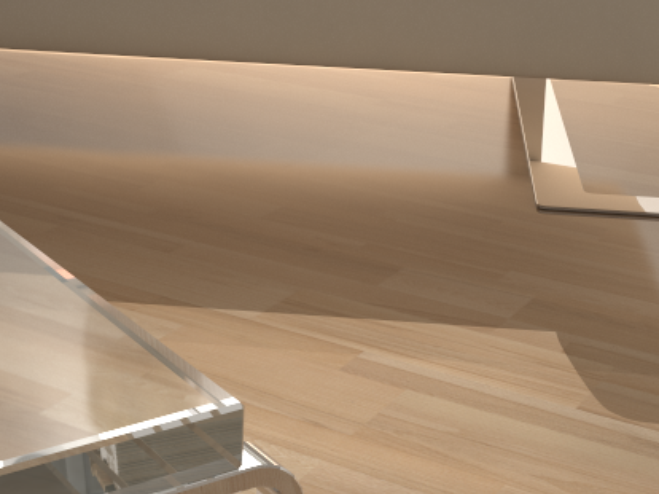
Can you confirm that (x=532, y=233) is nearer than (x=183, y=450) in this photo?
No

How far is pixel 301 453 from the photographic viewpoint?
1.09m

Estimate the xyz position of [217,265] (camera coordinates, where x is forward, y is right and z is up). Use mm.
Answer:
(1451, -115, -17)

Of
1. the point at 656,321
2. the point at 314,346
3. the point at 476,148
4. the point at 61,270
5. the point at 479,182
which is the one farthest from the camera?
the point at 476,148

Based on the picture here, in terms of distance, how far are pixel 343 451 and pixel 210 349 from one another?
209 mm

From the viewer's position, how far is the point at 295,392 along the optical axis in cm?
119

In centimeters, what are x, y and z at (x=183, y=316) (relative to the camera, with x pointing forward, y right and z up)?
(133, -14, -6)

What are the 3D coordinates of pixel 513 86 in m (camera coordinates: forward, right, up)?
(2.25, 0.30, 0.26)

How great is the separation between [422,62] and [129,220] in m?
0.37

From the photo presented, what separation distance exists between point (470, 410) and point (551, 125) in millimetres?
913

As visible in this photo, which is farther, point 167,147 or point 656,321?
point 167,147

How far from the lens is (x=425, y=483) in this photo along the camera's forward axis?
106cm

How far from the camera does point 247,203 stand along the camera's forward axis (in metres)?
1.64

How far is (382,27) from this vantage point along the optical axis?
1455 mm

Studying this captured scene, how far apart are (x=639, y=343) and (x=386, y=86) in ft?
3.24

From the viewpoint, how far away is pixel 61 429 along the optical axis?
1.88 feet

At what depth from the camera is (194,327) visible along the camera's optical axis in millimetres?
1303

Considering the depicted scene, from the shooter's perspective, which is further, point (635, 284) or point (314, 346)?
point (635, 284)

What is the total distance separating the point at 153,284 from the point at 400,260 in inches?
10.3

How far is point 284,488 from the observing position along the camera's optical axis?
627 mm

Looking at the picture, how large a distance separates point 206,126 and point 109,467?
141cm

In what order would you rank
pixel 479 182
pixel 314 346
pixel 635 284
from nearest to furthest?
1. pixel 314 346
2. pixel 635 284
3. pixel 479 182

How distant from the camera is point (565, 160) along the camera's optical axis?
6.04 ft
